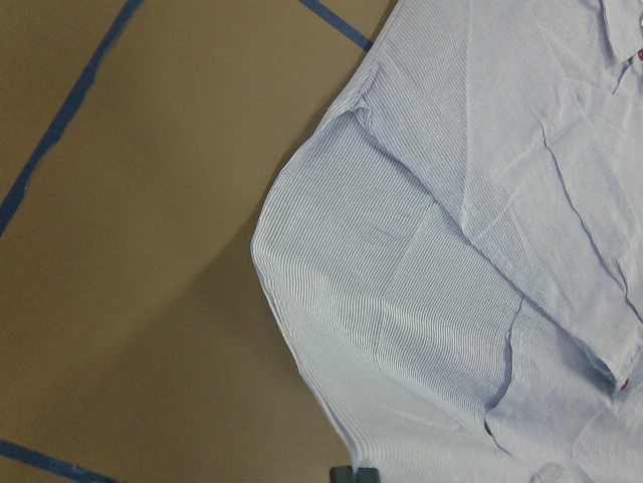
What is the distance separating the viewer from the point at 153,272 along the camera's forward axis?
34.9 cm

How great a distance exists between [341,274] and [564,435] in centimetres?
29.8

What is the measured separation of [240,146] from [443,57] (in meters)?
0.199

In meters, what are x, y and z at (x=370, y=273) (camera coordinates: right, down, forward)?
(0.041, 0.025, 0.401)

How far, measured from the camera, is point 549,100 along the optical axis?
17.68 inches

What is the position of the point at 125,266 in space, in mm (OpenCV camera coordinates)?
(-145, 16, 343)

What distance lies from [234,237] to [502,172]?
0.253 meters

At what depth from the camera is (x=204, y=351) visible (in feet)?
1.188

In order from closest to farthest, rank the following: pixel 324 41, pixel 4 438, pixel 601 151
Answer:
1. pixel 4 438
2. pixel 324 41
3. pixel 601 151

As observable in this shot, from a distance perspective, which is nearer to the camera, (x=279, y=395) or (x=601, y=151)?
(x=279, y=395)

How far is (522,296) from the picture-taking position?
0.455 m

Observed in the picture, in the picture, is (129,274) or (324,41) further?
(324,41)

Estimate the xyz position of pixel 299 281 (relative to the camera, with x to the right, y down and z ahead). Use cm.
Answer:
(-1.8, 3.0, 38.1)

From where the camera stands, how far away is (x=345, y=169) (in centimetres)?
39.0

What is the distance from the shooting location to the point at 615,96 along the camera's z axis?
477 mm

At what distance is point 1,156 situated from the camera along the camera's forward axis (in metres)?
0.315

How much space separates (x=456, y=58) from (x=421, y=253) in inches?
6.95

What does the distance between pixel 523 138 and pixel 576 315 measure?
0.188 meters

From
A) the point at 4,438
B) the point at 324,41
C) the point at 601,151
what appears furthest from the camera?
the point at 601,151

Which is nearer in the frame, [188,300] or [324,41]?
[188,300]

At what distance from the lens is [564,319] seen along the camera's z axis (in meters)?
0.471

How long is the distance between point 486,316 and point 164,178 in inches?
12.20

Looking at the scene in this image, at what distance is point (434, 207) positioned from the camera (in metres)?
0.419
